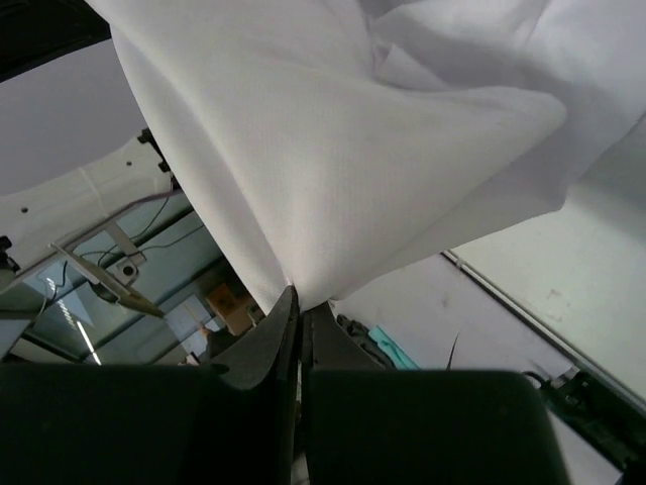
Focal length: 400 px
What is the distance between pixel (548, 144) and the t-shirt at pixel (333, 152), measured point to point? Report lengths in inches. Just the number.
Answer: 5.4
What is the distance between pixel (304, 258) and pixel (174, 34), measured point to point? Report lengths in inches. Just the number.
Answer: 4.8
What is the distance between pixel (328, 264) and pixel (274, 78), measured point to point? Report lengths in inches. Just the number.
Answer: 3.4
